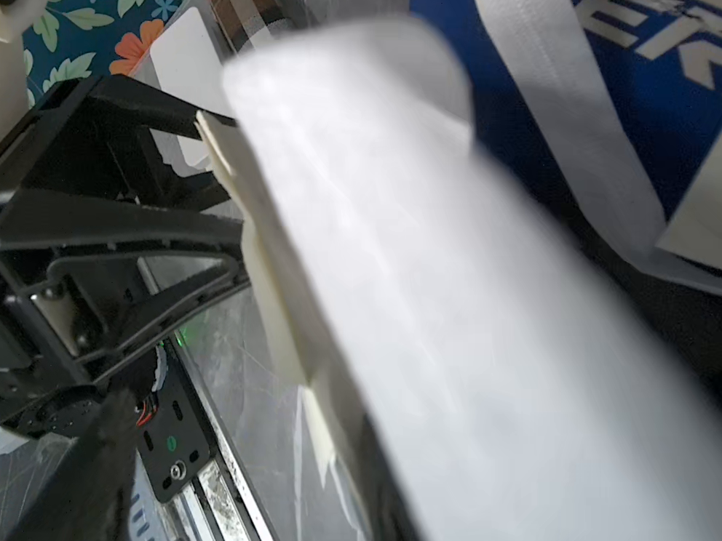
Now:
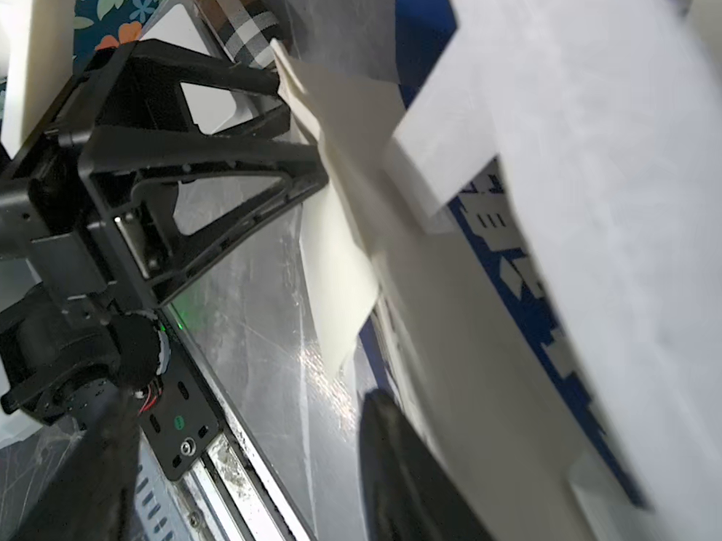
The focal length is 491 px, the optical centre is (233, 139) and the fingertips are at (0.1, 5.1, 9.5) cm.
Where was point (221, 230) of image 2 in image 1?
[165, 306]
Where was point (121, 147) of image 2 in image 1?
[37, 220]
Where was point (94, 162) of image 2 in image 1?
[1, 238]
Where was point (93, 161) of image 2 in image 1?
[0, 237]
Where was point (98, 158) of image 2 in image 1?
[7, 234]
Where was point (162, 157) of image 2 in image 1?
[82, 234]
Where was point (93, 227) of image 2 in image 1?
[10, 302]
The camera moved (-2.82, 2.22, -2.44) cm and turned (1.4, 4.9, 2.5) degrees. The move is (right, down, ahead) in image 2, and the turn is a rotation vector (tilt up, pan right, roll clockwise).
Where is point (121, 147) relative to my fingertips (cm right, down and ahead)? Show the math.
Match in image 1: (37, 220)
Lens distortion: small
Corrected for the turn = (37, 220) rotated by (-1.4, -4.9, -2.5) degrees = (-10, 246)
Disparity in x = -10 - 121 = -131 px
Pixels from centre = -10 - 233 = -243 px
Depth = (focal length * move right - pixels from centre * move ahead) / disparity = (491 * (-2.82) - (-243) * (-2.44)) / (-131) = (-1384.62 - 592.92) / (-131) = -1977.54 / (-131) = 15.1 cm
Right of the camera = (x - centre x) * depth / focal length = (121 - 233) * 15.1 / 491 = -3.4 cm
Down from the camera = (y - centre y) * depth / focal length = (147 - 139) * 15.1 / 491 = 0.2 cm
From the fingertips = (right, down, depth) - fingertips = (-3.4, 0.2, 15.1) - (0.1, 5.1, 9.5) = (-3.5, -4.9, 5.6) cm
Would closing now pinch that exact spot? no
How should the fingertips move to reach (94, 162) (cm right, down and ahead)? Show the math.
Match in image 1: (1, 238)
Lens distortion: small
Corrected for the turn = (1, 238) rotated by (-1.4, -4.9, -2.5) degrees = (-49, 267)
Disparity in x = -49 - 94 = -143 px
Pixels from centre = -49 - 233 = -282 px
Depth = (focal length * move right - pixels from centre * move ahead) / disparity = (491 * (-2.82) - (-282) * (-2.44)) / (-143) = (-1384.62 - 688.08) / (-143) = -2072.7 / (-143) = 14.5 cm
Right of the camera = (x - centre x) * depth / focal length = (94 - 233) * 14.5 / 491 = -4.1 cm
Down from the camera = (y - centre y) * depth / focal length = (162 - 139) * 14.5 / 491 = 0.7 cm
From the fingertips = (right, down, depth) - fingertips = (-4.1, 0.7, 14.5) - (0.1, 5.1, 9.5) = (-4.2, -4.4, 5.0) cm
Would closing now pinch that exact spot? no
